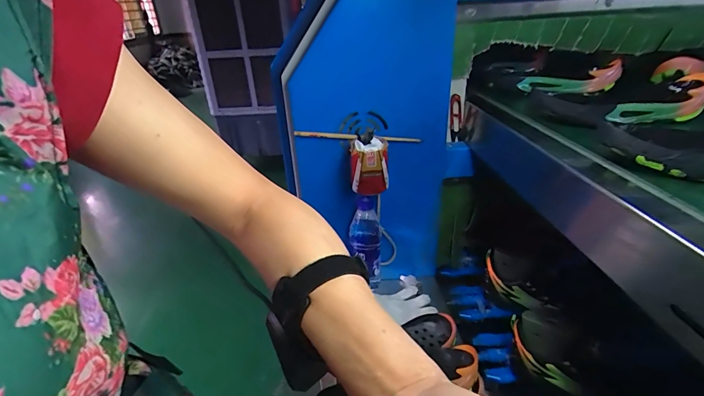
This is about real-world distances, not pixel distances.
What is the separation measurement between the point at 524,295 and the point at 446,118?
377 mm

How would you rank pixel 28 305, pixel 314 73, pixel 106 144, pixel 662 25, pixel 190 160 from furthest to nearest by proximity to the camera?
pixel 314 73 → pixel 662 25 → pixel 190 160 → pixel 106 144 → pixel 28 305

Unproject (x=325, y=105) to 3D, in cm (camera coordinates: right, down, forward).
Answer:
(-6.5, -22.4, 88.8)

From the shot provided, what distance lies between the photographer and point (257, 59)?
8.848 feet

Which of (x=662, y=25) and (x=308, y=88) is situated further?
(x=308, y=88)

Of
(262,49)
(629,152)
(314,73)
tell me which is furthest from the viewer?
(262,49)

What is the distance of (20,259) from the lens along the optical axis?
0.510 ft

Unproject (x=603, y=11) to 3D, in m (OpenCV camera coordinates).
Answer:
(0.438, -0.324, 0.637)

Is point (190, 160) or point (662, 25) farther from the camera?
point (662, 25)

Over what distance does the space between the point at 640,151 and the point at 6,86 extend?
1.654ft

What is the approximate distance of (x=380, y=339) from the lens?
24.2 centimetres

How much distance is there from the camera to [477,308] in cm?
77.0

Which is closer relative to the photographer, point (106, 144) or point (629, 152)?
point (106, 144)

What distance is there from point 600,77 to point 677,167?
0.36 meters

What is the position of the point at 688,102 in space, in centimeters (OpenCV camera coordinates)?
(47.3, -13.5, 51.5)

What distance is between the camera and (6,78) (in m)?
0.15

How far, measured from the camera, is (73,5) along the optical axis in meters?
0.20

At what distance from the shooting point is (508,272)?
74.7cm

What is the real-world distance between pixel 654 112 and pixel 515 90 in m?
0.24

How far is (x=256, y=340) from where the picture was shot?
0.60 metres

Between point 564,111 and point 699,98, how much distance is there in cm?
18.7

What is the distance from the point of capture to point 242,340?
0.60 meters

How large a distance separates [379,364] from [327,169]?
49.0 cm
